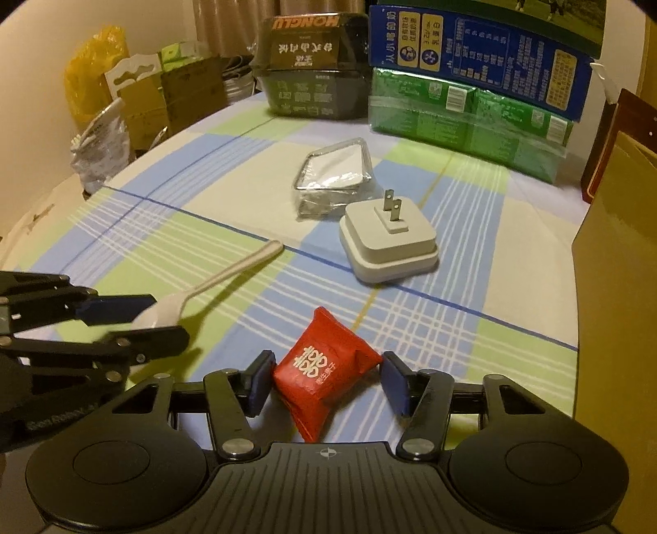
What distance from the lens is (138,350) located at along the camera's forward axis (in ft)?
0.41

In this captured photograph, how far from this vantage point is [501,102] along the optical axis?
256mm

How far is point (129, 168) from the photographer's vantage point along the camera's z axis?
0.35 meters

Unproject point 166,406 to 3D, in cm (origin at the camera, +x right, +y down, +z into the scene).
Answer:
(-4.1, 3.2, 6.7)

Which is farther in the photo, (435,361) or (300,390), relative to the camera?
(435,361)

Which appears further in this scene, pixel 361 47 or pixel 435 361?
pixel 361 47

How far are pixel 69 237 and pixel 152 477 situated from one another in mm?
353

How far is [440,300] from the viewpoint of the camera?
184mm

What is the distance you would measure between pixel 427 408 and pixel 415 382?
0.081ft

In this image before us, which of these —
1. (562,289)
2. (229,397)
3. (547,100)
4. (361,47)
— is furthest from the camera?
(361,47)

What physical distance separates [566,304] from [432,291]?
0.11 metres

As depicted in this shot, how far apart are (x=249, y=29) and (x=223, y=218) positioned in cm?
128.4

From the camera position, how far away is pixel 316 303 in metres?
0.19

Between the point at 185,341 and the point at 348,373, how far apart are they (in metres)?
0.09

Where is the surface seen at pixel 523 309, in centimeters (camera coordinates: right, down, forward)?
(13.2, 1.7, 17.5)

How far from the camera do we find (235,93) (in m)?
1.02

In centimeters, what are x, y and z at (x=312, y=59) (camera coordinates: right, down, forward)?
(-1.8, -28.9, 31.8)

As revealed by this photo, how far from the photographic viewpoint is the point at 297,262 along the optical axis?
21.1 cm

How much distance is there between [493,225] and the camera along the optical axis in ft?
0.76

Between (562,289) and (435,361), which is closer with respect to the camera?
(435,361)

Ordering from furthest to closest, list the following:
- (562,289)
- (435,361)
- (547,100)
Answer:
(547,100)
(562,289)
(435,361)

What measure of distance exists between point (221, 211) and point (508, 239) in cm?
24.9

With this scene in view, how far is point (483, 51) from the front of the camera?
22.6 cm
